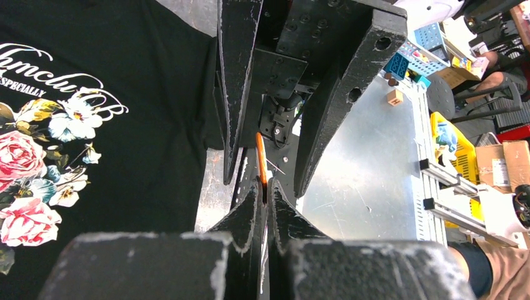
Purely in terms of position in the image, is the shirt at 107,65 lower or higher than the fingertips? Higher.
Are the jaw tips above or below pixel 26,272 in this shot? Above.
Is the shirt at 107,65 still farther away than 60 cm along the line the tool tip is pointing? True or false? False.
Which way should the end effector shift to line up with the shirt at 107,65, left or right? Left.
